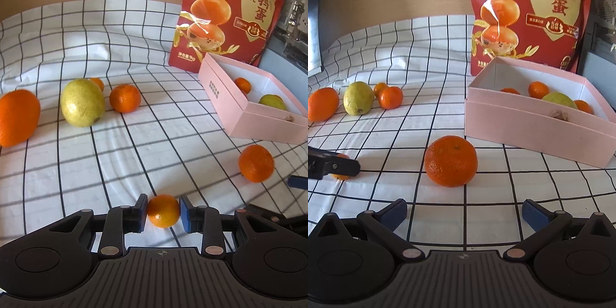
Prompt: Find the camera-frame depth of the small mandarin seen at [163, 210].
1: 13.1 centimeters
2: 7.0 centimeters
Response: 1: 13.1 centimeters

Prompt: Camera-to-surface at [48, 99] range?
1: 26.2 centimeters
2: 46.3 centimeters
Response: 1: 26.2 centimeters

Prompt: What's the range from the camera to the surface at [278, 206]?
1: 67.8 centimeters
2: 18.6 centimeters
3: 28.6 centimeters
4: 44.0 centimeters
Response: 2: 18.6 centimeters

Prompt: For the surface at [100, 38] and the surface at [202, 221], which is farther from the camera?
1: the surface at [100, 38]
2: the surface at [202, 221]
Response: 1: the surface at [100, 38]

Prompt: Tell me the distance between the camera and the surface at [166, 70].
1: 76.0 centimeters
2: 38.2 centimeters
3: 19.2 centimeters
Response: 2: 38.2 centimeters

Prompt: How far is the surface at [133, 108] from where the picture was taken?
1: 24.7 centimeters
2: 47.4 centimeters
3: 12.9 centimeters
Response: 1: 24.7 centimeters

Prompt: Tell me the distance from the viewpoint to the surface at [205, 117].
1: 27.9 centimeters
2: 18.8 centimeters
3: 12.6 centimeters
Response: 1: 27.9 centimeters

